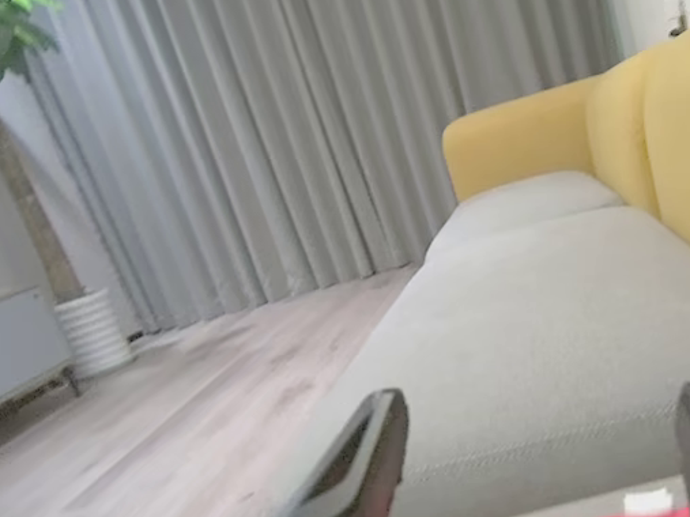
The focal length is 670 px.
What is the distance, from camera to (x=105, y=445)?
89.04 inches

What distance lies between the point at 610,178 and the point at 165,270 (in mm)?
2762

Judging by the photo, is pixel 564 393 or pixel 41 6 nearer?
pixel 564 393

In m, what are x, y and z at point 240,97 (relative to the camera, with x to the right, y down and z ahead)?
(-0.492, -0.799, 3.811)

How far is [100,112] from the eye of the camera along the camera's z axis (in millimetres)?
4011

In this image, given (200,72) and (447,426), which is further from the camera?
(200,72)

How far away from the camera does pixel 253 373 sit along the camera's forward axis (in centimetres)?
250.2

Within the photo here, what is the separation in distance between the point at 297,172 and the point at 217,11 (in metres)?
0.83

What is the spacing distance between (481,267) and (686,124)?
1.381 feet

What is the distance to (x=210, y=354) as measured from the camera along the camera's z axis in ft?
10.15

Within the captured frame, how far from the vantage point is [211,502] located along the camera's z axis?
1.53 meters

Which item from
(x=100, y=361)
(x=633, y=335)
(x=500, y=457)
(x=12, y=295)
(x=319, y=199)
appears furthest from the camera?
(x=319, y=199)

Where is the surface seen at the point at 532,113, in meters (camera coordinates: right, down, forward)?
(0.742, -0.587, 2.698)

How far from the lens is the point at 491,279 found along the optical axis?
3.442 feet

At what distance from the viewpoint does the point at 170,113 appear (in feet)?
12.86

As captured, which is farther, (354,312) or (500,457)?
(354,312)

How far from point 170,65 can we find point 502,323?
11.138 feet

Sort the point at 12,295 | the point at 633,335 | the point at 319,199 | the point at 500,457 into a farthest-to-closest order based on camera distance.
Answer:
the point at 319,199 > the point at 12,295 > the point at 633,335 > the point at 500,457

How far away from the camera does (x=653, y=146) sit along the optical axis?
1344 mm

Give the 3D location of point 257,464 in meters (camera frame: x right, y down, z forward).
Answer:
(-0.203, 0.487, 1.645)

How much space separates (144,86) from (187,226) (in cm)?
71.7

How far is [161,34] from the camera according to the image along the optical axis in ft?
12.65

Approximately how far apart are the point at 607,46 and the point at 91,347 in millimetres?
2813
